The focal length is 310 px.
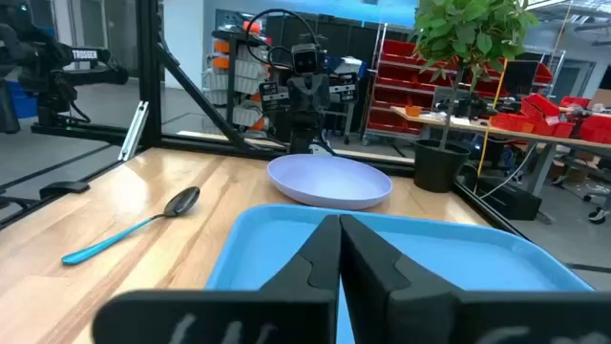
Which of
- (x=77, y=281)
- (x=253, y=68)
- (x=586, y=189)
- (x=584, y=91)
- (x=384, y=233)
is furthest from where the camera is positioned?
(x=584, y=91)

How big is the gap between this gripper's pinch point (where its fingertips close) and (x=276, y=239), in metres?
0.31

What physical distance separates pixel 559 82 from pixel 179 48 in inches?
205.68

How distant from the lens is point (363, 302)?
0.07m

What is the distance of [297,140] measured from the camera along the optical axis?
711 millimetres

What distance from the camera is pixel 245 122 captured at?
8.603ft

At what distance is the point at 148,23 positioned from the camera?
2.070 ft

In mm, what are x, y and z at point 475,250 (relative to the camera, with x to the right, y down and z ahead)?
(242, 110, 440)

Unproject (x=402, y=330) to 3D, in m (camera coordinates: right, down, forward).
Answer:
(0.016, 0.026, 0.052)

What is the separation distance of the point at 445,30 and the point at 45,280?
2.114 feet

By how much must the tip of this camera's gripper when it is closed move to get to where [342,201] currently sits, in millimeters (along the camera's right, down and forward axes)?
(45, 24, 377)

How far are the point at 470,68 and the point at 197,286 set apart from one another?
0.60 meters

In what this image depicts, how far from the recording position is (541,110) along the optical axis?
2.21m

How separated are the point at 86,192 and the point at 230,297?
0.54 m

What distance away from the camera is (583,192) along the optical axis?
3107 mm

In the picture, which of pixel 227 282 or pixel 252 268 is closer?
pixel 227 282

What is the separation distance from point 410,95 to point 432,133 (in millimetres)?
1012

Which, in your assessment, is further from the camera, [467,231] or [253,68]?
[253,68]

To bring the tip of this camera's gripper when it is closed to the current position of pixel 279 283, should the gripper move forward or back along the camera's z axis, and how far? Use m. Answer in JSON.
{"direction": "back", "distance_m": 0.049}

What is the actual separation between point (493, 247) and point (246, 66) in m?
2.35

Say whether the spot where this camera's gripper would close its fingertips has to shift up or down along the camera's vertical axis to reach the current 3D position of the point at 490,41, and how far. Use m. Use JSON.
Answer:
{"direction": "up", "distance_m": 0.244}

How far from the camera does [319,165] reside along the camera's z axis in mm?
661

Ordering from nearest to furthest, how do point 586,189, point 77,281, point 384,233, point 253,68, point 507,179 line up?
point 77,281 → point 384,233 → point 253,68 → point 507,179 → point 586,189

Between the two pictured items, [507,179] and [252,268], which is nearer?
[252,268]

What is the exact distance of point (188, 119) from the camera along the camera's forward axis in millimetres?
3034

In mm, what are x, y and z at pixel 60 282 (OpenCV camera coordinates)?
(-238, 105, 296)

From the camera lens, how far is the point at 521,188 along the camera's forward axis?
2746 mm
